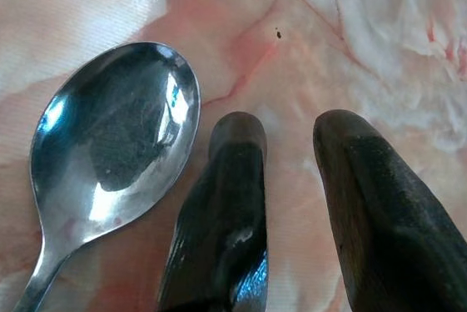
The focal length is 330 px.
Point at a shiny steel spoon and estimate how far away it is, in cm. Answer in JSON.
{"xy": [111, 138], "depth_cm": 9.7}
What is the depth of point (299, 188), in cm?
13.8
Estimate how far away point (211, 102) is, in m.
0.124
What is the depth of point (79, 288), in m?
0.089
